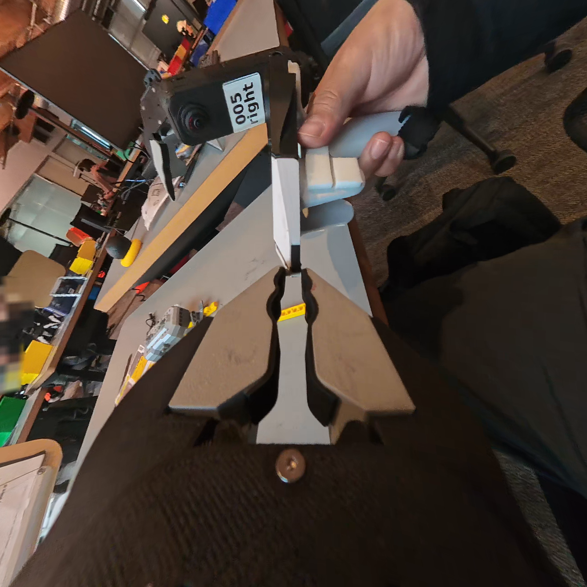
How much further from the lens than pixel column 330, row 122 is pixel column 48, row 260?
about 1.484 m
How much further from the lens than pixel column 137, row 395 is pixel column 519, row 344?
about 0.145 m
How much further from the lens than pixel column 123, row 404 is pixel column 490, row 71?
about 0.108 m
At what distance from the camera does pixel column 518, row 356 appear?
about 0.211 m
